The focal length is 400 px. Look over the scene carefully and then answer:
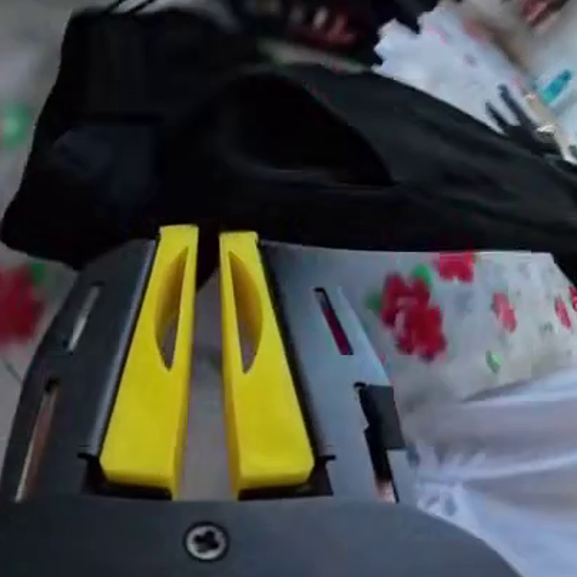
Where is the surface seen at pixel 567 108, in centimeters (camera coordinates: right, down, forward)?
(200.3, -114.1, 229.3)

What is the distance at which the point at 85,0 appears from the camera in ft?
1.817

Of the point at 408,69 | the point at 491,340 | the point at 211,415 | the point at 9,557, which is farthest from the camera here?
the point at 408,69

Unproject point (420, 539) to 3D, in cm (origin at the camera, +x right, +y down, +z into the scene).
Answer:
(2.1, 3.8, 5.5)

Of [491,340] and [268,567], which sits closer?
[268,567]

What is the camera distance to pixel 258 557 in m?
0.050

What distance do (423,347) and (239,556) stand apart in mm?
635

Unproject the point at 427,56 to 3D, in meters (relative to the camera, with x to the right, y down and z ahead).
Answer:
(0.552, -0.834, 1.316)

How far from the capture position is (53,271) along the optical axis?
37.8cm

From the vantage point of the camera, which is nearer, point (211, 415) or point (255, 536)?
point (255, 536)

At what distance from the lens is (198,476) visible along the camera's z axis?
38.1cm

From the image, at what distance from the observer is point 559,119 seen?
2284mm

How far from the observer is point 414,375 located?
60.5 centimetres

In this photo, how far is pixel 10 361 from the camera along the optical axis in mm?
321

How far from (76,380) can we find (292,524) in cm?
4.8

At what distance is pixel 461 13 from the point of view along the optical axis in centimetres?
222.6

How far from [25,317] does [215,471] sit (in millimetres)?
249

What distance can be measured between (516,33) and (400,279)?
2.976 metres

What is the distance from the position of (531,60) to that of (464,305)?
273.2 cm

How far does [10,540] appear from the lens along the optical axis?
1.70 inches

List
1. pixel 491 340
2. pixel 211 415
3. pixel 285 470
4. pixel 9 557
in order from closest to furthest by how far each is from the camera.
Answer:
pixel 9 557 < pixel 285 470 < pixel 211 415 < pixel 491 340

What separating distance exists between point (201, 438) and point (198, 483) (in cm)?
4.6

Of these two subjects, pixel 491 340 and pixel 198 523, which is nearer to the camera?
pixel 198 523
